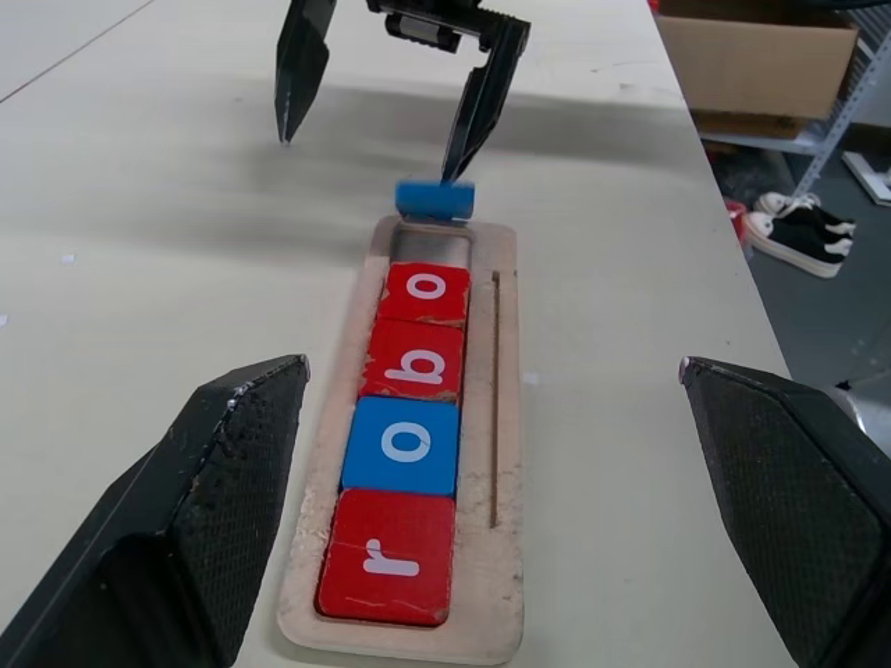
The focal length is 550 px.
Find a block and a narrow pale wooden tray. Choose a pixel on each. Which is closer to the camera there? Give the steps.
Block: pixel (404, 439), depth ≈ 15.7 cm
Narrow pale wooden tray: pixel (481, 633), depth ≈ 12.9 cm
Compare the depths: 12.9 < 15.7
Closer to the camera: narrow pale wooden tray
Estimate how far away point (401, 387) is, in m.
0.169
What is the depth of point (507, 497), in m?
0.154
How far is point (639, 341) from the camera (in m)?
0.200
